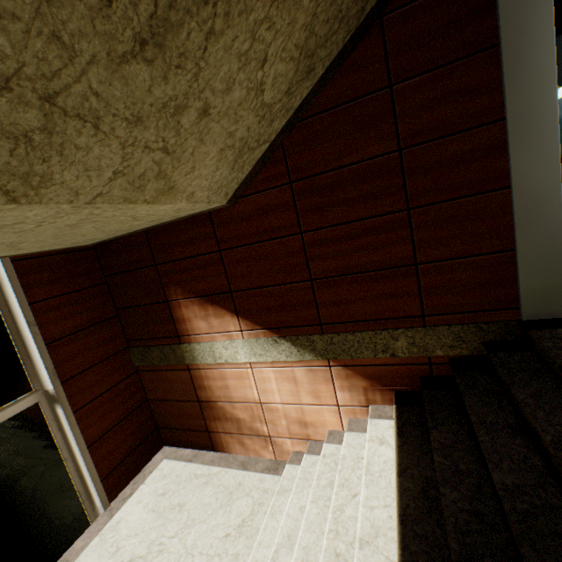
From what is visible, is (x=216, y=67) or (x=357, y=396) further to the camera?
(x=357, y=396)

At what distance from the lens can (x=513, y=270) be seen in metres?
2.32

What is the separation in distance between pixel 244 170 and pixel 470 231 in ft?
6.64

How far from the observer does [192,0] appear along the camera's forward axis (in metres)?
1.12

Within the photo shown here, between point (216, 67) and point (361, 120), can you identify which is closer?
point (216, 67)

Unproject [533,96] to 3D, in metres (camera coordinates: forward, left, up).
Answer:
(2.00, -1.79, 1.31)

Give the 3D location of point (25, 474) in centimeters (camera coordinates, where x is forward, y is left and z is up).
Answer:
(308, 279, -212)

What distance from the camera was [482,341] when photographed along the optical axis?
2.50 metres

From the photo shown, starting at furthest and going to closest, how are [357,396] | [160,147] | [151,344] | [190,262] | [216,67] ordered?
[151,344]
[190,262]
[357,396]
[160,147]
[216,67]

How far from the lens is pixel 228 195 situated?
2732mm

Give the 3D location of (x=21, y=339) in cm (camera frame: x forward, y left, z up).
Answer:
(319, 294, -66)

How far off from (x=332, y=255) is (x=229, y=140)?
1.40 meters

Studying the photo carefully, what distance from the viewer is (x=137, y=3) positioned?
991mm

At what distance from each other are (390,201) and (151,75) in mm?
2011

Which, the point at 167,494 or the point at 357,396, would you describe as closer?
the point at 357,396

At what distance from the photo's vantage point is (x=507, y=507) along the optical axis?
1.36 m

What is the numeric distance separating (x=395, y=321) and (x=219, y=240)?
2072mm

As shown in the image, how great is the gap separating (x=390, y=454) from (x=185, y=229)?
122 inches

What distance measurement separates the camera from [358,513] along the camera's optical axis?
2172 mm

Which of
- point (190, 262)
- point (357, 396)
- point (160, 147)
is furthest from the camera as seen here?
point (190, 262)

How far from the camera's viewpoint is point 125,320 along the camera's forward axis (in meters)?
4.12

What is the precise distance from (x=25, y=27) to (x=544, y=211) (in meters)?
3.06

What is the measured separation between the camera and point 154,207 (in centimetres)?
210
